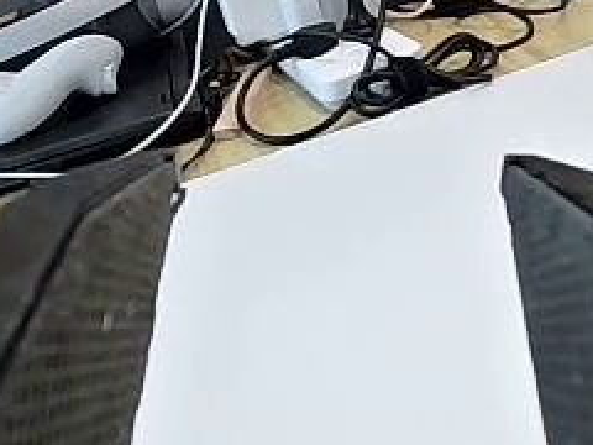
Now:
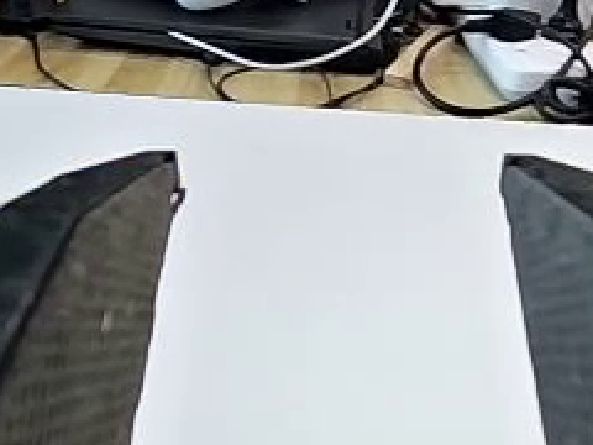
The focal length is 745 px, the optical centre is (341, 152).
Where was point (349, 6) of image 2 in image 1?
[159, 79]
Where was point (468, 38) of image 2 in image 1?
[283, 65]
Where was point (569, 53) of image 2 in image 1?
[368, 48]
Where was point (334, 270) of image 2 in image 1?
[206, 342]
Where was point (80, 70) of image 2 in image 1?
out of view
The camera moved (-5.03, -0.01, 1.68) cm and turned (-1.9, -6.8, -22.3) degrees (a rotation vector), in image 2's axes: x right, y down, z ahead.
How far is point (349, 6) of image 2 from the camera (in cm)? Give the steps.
In image 1: (159, 79)
Lens distortion: small
With the camera's turn undone = (159, 79) rotated by (1.9, 6.8, 22.3) degrees = (293, 10)
Shift in x = 293 - 349 = -56 px
Pixels from centre = 293 - 341 = -48 px
Depth = (focal length * move right - pixels from centre * move ahead) / shift = (745 * (-5.03) - (-48) * 1.68) / (-56) = (-3747.35 - (-80.64)) / (-56) = -3666.71 / (-56) = 65.5 cm
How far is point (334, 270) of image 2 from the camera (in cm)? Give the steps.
In image 1: (206, 342)
Lens distortion: small
With the camera's turn undone = (206, 342) rotated by (1.9, 6.8, 22.3) degrees = (239, 266)
Shift in x = 239 - 334 = -95 px
Pixels from centre = 239 - 341 = -102 px
Depth = (focal length * move right - pixels from centre * move ahead) / shift = (745 * (-5.03) - (-102) * 1.68) / (-95) = (-3747.35 - (-171.36)) / (-95) = -3575.99 / (-95) = 37.6 cm
